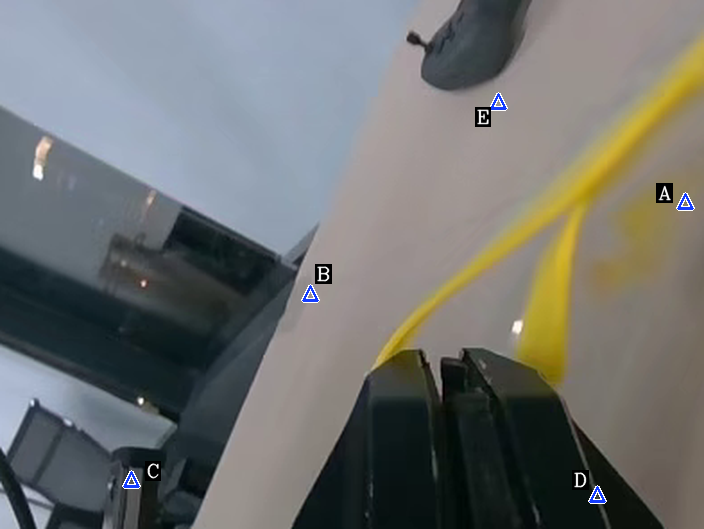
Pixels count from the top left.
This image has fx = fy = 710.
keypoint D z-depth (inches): 2.4
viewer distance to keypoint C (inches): 7.0
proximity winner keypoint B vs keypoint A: keypoint A
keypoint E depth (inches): 17.2
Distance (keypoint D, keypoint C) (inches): 5.7
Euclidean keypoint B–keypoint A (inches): 17.3
